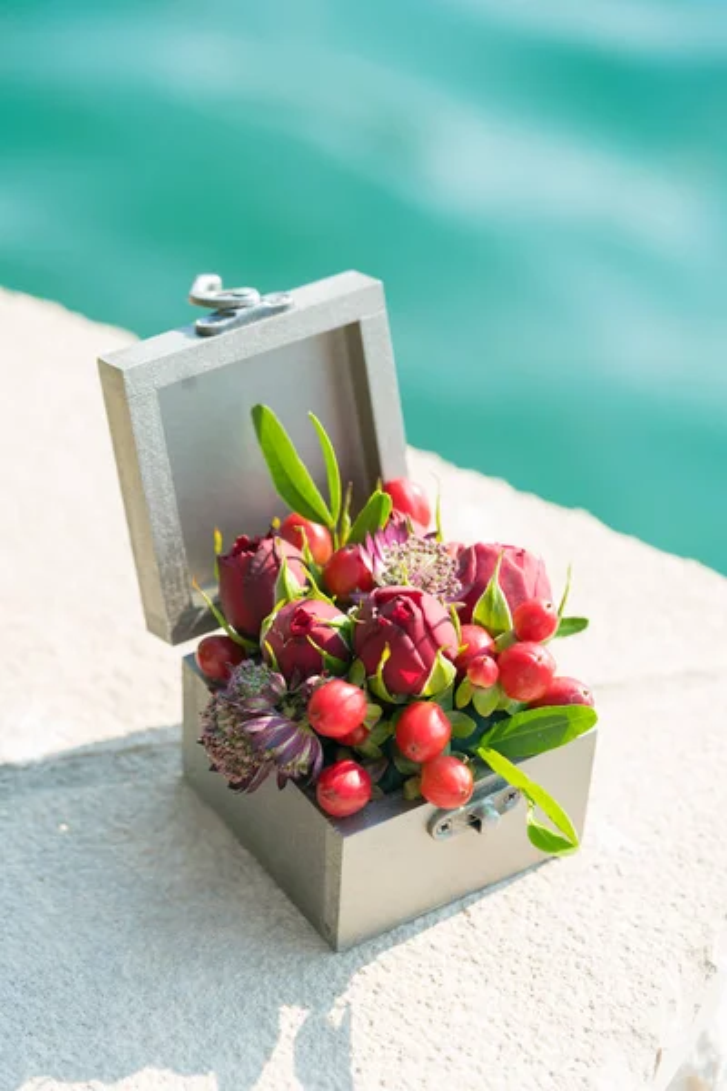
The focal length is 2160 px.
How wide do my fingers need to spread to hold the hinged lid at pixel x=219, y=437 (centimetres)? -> 10.4 cm
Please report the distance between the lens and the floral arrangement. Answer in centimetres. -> 54.4 cm
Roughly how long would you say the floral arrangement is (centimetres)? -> 12.0 cm
